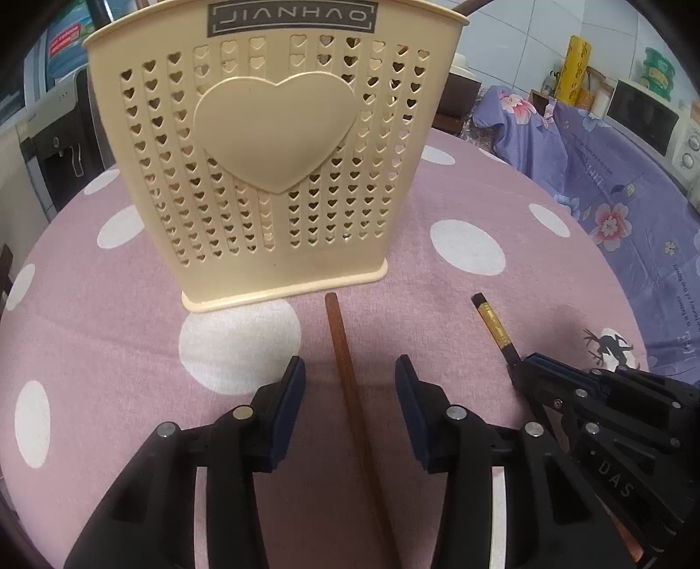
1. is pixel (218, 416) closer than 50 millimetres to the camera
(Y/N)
N
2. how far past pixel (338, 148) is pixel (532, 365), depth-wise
21 millimetres
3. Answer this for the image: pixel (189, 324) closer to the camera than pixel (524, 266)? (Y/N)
Y
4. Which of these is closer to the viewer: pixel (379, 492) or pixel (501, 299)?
pixel (379, 492)
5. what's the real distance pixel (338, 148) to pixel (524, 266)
193 millimetres
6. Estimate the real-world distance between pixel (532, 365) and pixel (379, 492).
99 millimetres
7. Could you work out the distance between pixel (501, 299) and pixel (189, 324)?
206 millimetres
